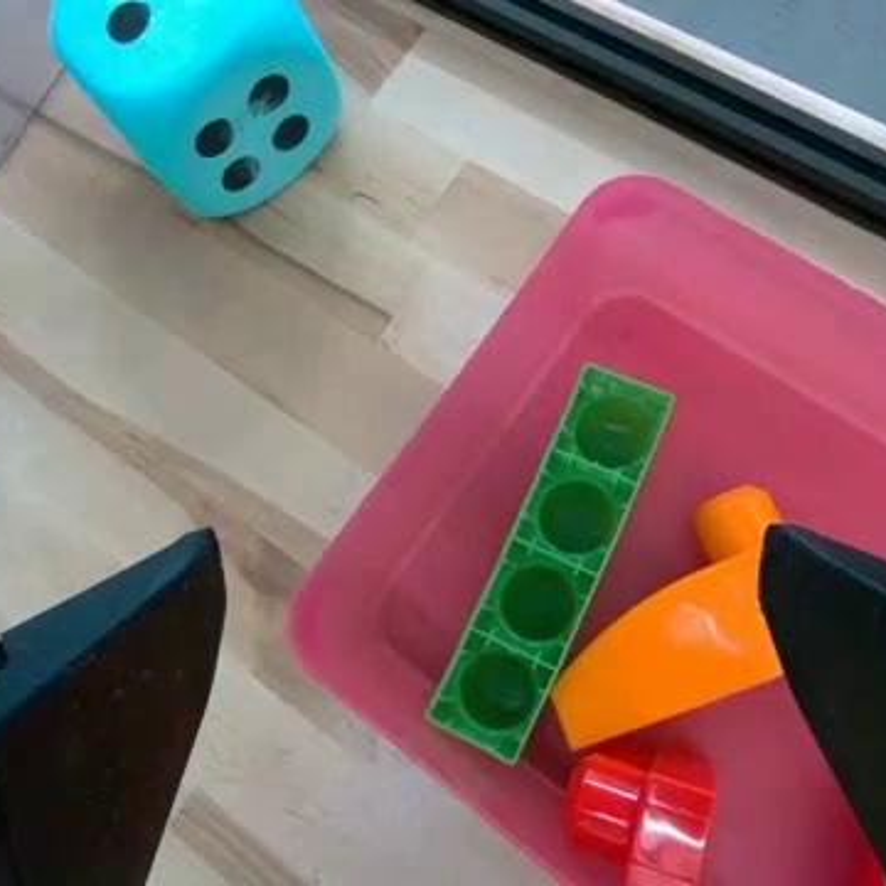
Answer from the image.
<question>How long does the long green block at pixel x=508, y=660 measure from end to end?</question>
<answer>around 12.6 cm</answer>
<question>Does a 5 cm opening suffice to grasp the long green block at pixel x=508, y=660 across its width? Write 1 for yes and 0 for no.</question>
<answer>1</answer>
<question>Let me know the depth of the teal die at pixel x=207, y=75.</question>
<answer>around 27.4 cm</answer>
